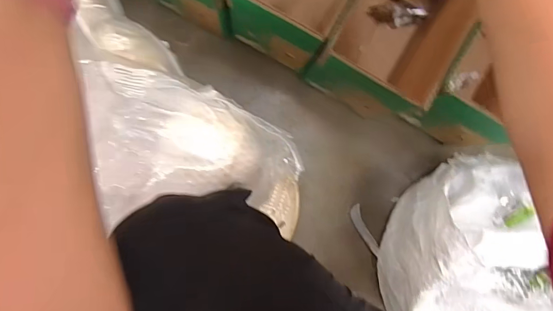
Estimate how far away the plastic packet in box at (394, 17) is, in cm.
67.9
